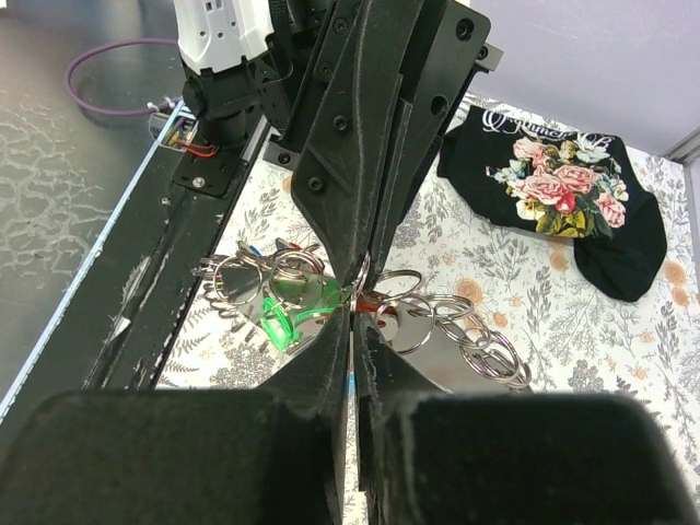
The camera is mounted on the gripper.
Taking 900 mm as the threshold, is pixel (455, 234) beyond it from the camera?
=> nope
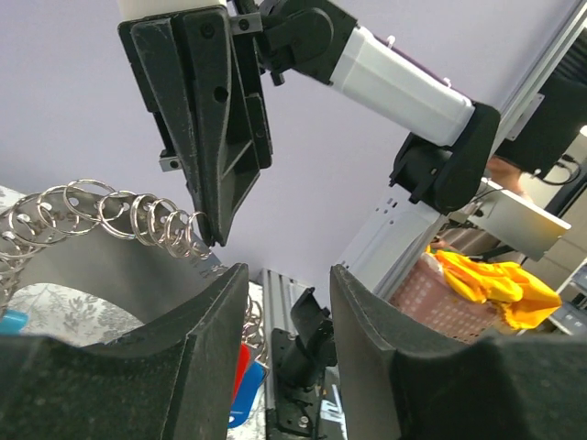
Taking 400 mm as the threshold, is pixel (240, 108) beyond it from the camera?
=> nope
